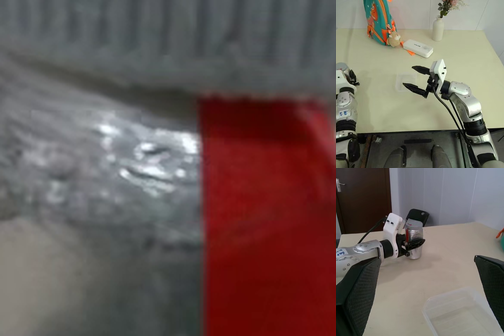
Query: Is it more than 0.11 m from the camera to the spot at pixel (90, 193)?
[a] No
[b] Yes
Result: a
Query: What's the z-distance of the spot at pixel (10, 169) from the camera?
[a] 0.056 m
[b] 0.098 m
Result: a
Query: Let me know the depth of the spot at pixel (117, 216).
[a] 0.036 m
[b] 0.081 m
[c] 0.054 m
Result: c
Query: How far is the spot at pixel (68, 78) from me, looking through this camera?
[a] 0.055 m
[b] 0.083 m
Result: a
